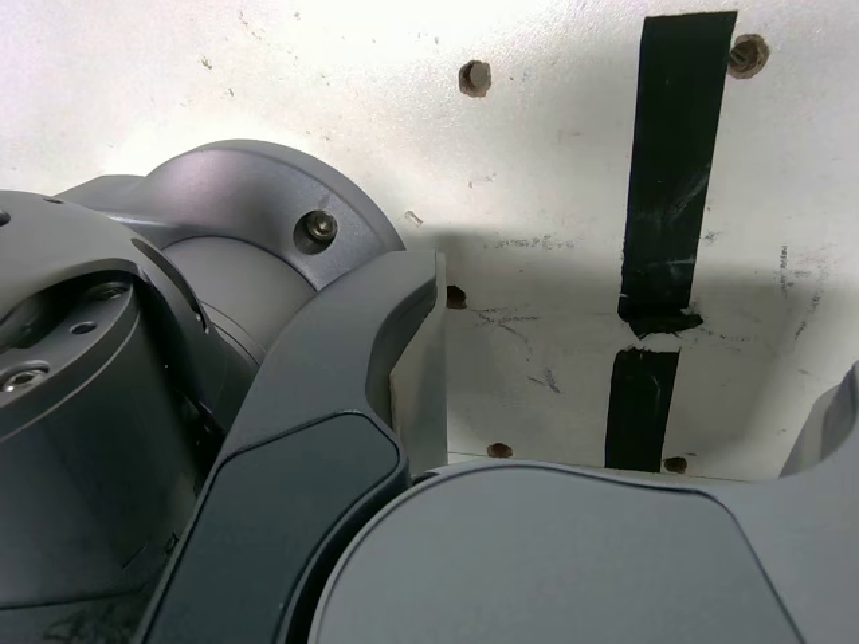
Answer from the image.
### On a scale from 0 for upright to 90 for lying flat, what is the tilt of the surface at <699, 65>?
90 degrees

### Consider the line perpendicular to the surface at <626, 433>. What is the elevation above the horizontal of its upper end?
89 degrees

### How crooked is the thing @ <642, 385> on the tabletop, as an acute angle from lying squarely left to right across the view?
84 degrees

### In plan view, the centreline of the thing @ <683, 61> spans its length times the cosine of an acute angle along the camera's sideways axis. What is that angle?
81 degrees

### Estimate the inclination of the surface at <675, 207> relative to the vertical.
90 degrees

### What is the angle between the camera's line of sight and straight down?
35 degrees

